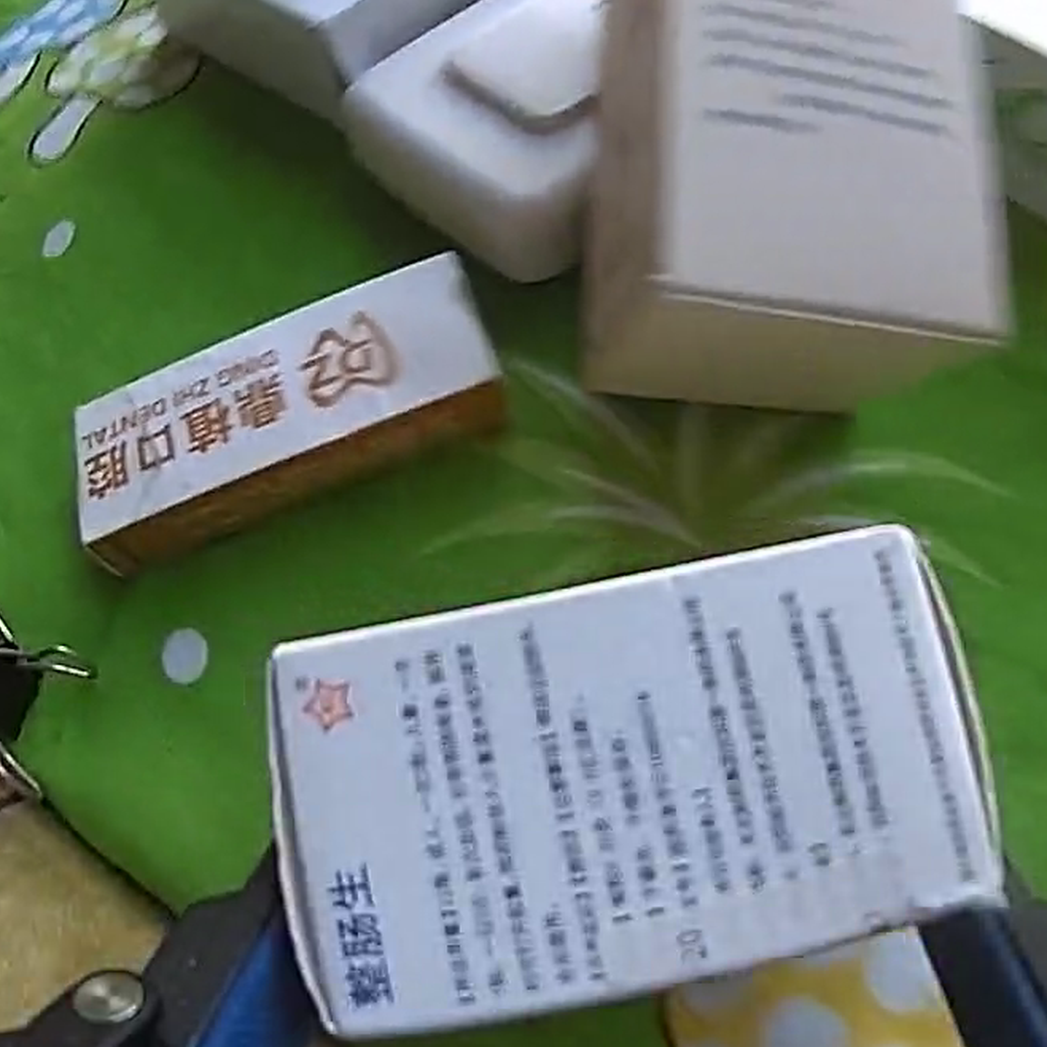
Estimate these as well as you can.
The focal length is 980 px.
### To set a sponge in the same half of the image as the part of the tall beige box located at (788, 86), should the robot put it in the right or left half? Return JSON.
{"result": "right"}

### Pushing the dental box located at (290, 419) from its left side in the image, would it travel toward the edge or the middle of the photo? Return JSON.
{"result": "the middle"}

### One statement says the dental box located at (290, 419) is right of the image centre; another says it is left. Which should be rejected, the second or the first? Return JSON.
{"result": "the first"}

